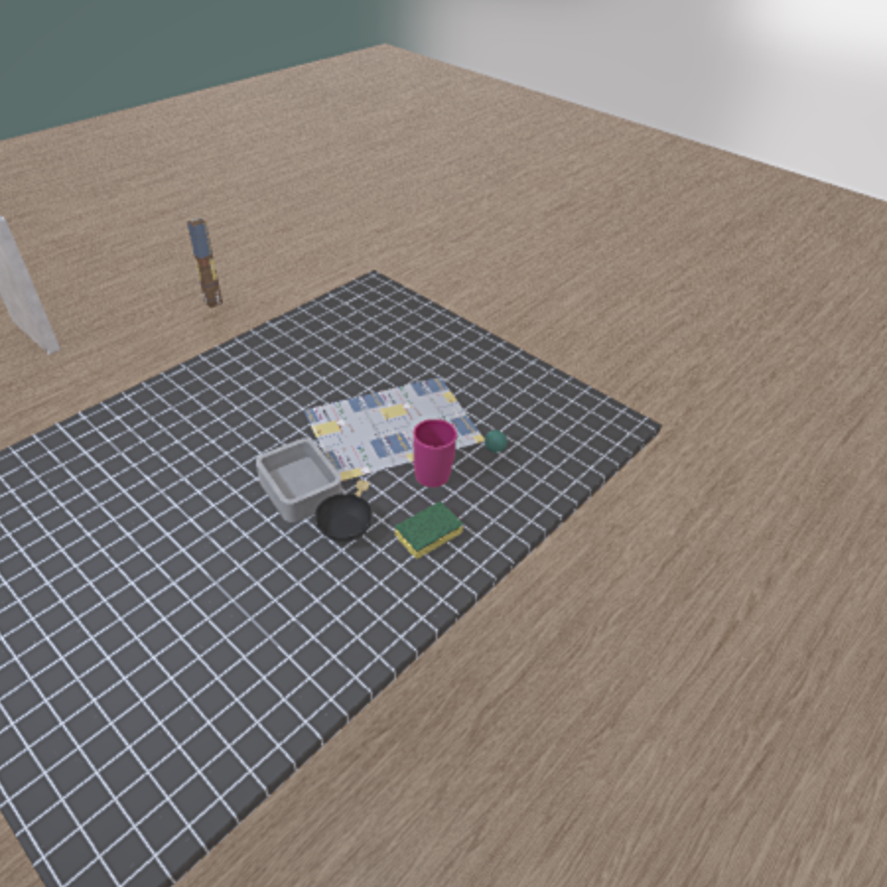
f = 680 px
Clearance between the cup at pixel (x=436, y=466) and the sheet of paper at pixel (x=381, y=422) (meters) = 0.015
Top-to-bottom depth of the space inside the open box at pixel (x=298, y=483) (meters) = 0.040
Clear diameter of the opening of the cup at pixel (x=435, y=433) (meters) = 0.069
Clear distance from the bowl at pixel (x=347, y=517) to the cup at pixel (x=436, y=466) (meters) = 0.114
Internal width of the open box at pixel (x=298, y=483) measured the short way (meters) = 0.093
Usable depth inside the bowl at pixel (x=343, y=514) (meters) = 0.032
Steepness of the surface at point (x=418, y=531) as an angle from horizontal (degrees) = 1
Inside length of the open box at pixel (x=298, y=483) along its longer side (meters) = 0.115
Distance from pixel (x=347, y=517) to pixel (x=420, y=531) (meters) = 0.134
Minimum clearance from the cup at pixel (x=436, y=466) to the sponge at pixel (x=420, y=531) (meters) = 0.052
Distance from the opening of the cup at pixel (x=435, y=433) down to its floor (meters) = 0.095
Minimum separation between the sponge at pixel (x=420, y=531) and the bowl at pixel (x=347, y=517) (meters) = 0.039
